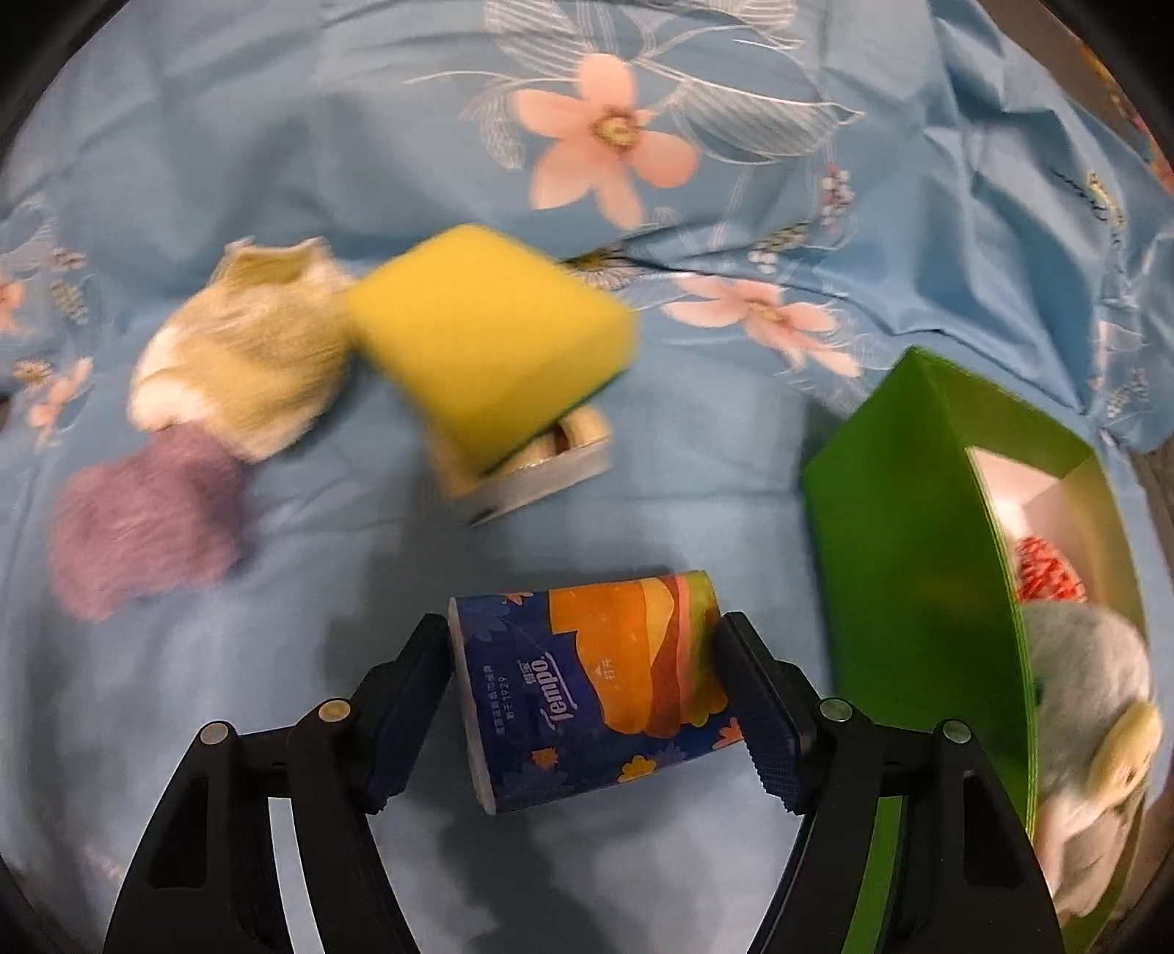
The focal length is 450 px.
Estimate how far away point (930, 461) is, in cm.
9.1
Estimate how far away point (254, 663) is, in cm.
11.8
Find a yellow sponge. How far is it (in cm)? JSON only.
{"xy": [485, 346], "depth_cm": 11.6}
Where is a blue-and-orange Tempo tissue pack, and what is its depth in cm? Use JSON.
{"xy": [595, 690], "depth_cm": 9.8}
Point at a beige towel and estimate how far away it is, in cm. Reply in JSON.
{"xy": [250, 368], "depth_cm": 11.0}
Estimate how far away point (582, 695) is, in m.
0.096
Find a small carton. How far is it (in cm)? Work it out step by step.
Position in the image: (544, 470)
Edge pixels: (438, 481), (609, 452)
Size in the image = sqrt((609 - 438)^2 + (481 - 452)^2) = 173 px
Actual size: about 5.5 cm
Distance = focal length * actual size / size in the image = 450 * 5.5 / 173 = 14.3 cm
